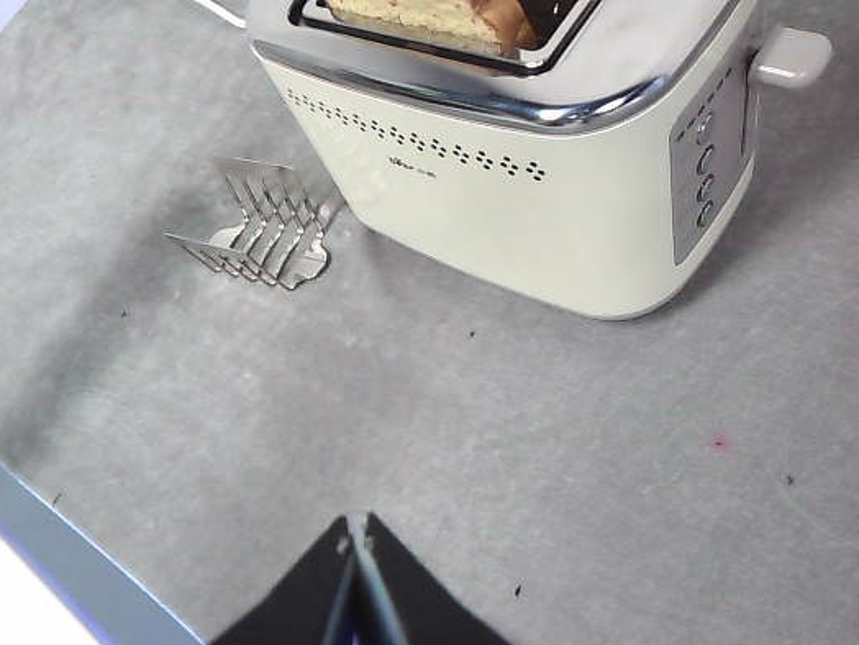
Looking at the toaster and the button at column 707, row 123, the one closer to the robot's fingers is the toaster.
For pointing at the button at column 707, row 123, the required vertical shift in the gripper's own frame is up.
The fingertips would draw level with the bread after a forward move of 0.260m.
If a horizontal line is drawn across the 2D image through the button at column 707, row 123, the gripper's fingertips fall below it.
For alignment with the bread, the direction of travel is right.
